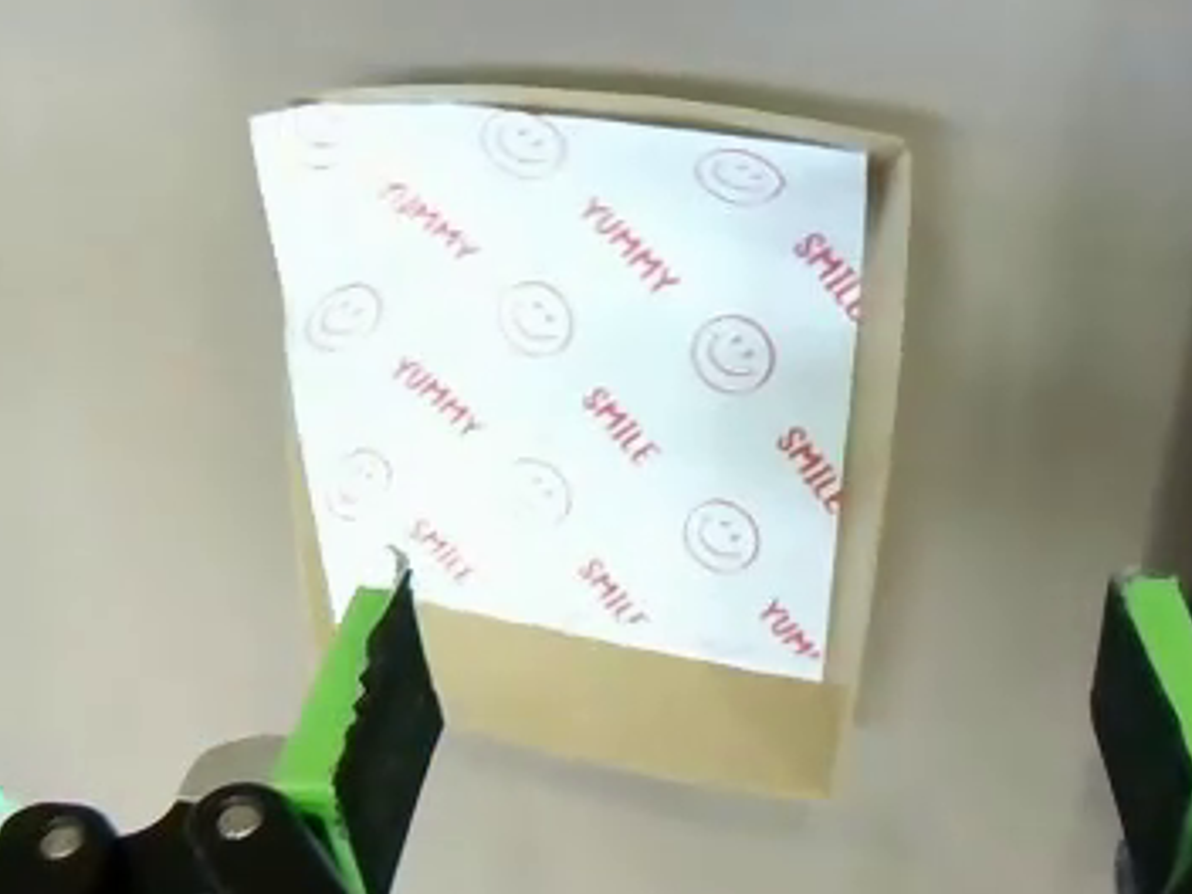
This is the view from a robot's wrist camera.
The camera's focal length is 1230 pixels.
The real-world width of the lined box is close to 134 mm.
